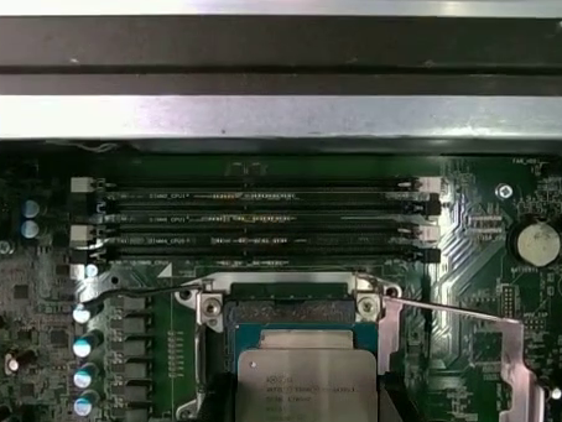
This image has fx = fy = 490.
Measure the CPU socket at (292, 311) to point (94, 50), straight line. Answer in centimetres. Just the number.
16.9
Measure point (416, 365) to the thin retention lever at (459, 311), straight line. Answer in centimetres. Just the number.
3.3
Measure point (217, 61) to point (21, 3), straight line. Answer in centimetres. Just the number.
22.0
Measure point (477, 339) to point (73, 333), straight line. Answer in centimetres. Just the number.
18.7
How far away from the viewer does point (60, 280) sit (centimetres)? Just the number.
22.4
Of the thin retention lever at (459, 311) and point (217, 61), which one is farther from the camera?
thin retention lever at (459, 311)
